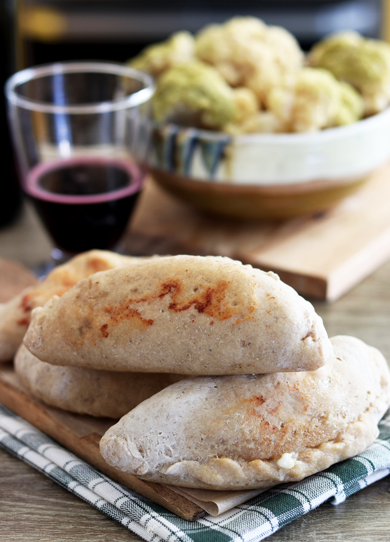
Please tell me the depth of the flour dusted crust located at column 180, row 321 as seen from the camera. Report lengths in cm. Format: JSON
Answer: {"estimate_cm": 44.8}
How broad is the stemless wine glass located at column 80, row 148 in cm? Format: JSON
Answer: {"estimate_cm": 7.9}
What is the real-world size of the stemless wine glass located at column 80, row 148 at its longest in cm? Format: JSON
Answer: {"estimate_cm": 11.3}
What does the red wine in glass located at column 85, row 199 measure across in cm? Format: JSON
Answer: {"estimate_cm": 6.3}
